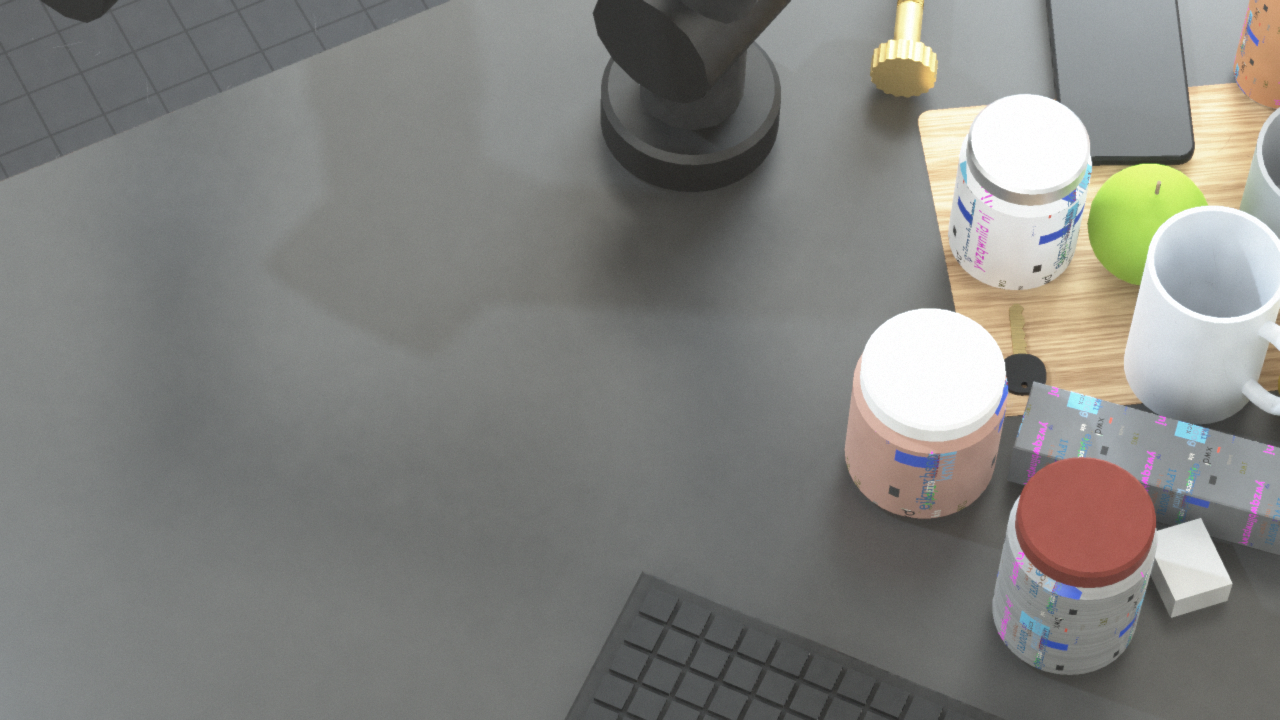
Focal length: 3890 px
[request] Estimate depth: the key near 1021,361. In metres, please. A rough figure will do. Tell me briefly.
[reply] Roughly 2.2 meters from the viewpoint.
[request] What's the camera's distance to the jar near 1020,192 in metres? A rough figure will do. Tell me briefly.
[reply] The depth is 2.1 meters.
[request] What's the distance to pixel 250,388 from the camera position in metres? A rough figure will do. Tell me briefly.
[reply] Approximately 2.2 meters.
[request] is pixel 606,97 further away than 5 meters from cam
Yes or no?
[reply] No.
